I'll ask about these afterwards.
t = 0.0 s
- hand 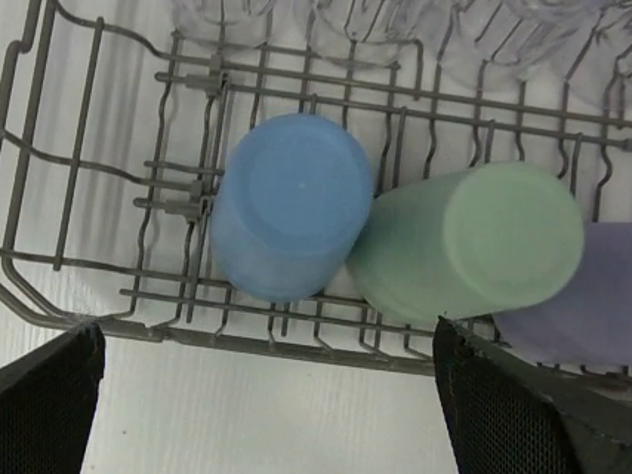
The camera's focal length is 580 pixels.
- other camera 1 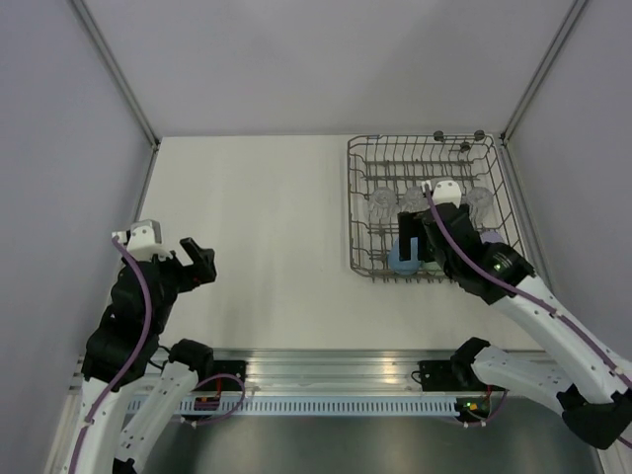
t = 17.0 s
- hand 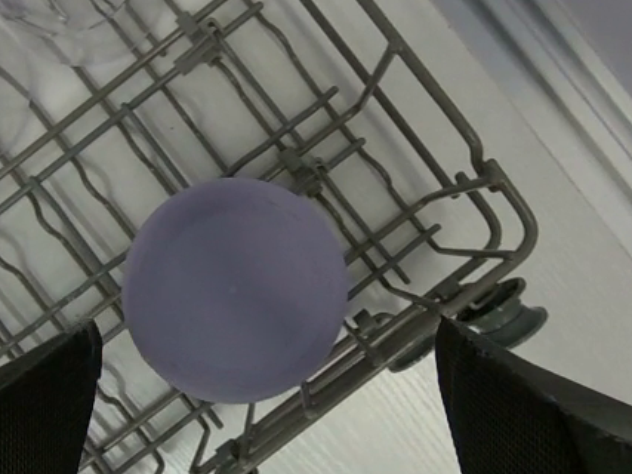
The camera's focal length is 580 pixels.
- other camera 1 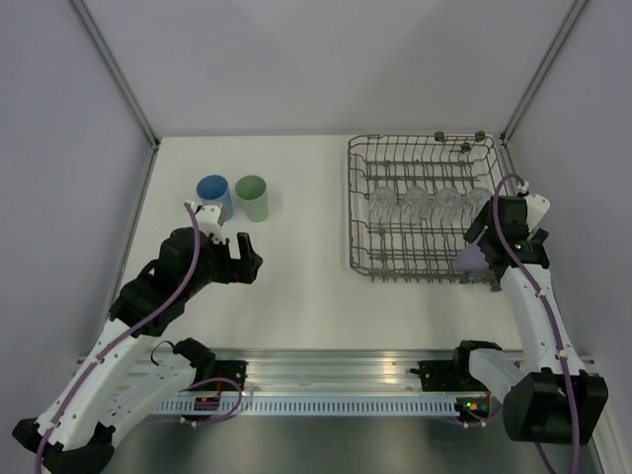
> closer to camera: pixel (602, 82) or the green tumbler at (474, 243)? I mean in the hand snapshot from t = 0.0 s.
The green tumbler at (474, 243)
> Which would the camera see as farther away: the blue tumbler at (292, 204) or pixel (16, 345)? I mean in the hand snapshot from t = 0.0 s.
Pixel (16, 345)
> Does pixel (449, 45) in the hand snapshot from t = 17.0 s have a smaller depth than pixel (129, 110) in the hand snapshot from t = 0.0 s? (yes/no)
Yes
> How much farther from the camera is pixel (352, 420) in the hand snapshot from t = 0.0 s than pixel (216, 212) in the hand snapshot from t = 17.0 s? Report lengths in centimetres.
21.4 cm
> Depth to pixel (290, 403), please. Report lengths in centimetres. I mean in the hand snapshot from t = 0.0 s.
36.2 cm
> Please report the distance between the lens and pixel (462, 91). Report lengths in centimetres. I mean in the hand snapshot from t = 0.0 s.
39.3 cm
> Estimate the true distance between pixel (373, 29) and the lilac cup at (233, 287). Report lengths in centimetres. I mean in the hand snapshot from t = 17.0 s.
19.1 cm
